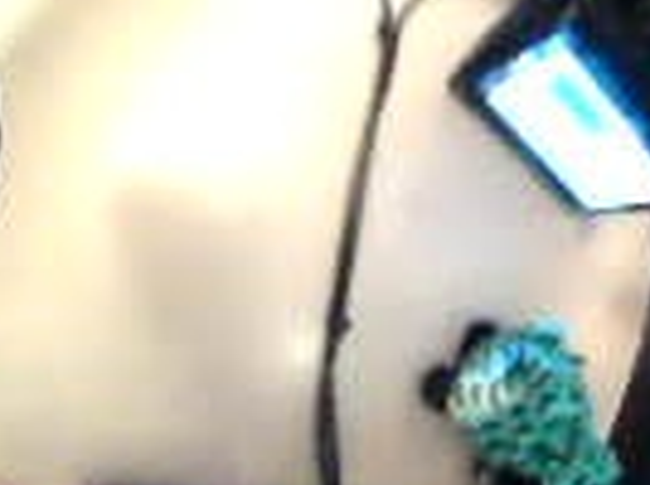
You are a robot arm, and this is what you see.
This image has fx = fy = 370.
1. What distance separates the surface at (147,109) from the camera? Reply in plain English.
That's 6.8 inches.
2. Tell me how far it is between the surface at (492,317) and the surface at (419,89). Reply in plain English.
Looks like 5.5 inches.
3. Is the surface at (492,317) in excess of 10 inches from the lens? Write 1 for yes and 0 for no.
0
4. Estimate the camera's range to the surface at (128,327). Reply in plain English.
The depth is 7.2 inches.
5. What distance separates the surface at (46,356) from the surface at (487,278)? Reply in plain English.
approx 9.9 inches
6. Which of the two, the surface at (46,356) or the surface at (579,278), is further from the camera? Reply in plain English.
It's the surface at (579,278).
